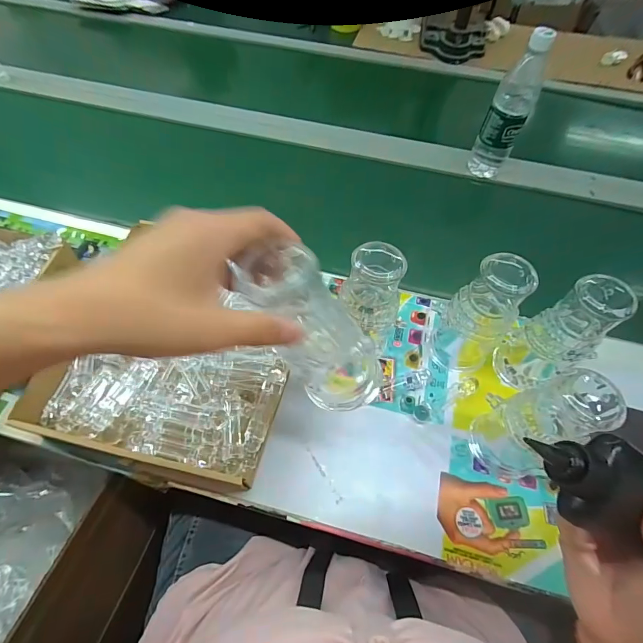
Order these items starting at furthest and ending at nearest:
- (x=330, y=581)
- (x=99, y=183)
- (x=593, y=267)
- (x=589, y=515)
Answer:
(x=99, y=183)
(x=593, y=267)
(x=330, y=581)
(x=589, y=515)

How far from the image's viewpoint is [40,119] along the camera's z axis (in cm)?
119.5

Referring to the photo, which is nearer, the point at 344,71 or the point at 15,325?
the point at 15,325

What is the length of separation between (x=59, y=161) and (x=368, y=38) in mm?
1084

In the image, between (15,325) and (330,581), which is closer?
(15,325)

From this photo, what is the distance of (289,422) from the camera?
0.456 m

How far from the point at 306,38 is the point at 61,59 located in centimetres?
89.1

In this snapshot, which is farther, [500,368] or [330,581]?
[500,368]

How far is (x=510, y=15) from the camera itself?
7.131ft

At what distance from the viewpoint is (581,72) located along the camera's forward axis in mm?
1052

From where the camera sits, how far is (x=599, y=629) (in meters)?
0.255

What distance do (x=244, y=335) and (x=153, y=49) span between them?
5.715 ft

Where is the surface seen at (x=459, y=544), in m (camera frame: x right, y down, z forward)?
(0.148, 0.238, 0.405)

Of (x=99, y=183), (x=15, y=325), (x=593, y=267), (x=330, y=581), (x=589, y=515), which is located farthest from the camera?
(x=99, y=183)

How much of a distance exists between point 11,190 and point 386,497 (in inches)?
61.11

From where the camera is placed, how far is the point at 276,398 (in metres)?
0.424

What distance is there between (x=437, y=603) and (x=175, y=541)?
353mm

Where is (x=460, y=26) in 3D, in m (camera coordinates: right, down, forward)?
(0.344, -0.728, 0.935)

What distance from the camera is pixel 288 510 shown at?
41.8cm

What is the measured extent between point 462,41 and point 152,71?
121.8 centimetres

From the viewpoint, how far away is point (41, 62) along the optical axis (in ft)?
4.139

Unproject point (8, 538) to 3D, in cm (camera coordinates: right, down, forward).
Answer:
(-43.6, 30.3, 52.7)

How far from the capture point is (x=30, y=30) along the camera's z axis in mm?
1199
